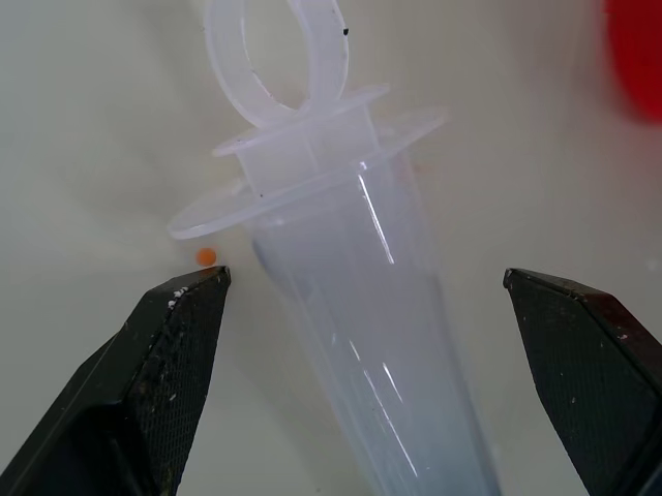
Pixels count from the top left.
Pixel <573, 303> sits 3.0 in from the camera.
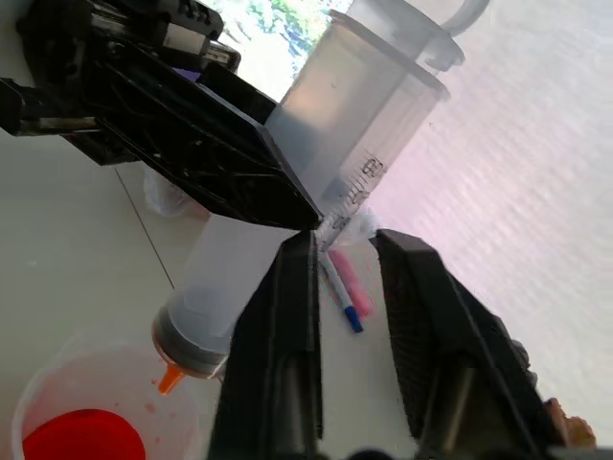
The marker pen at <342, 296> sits 18.9 in from the camera.
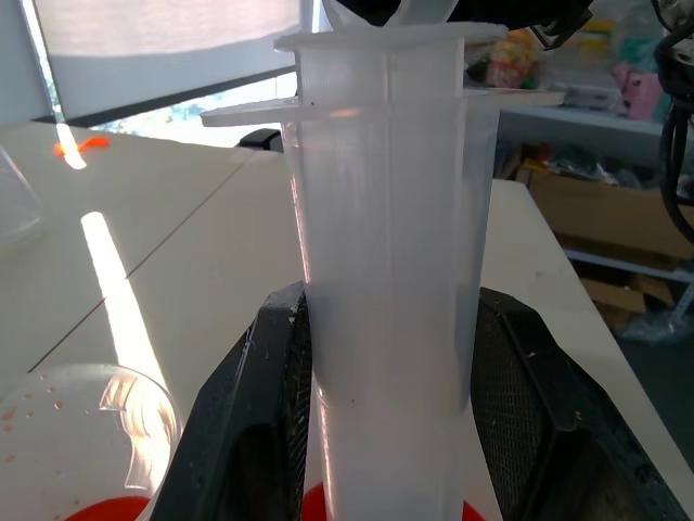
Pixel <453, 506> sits 4.0 in from the camera.
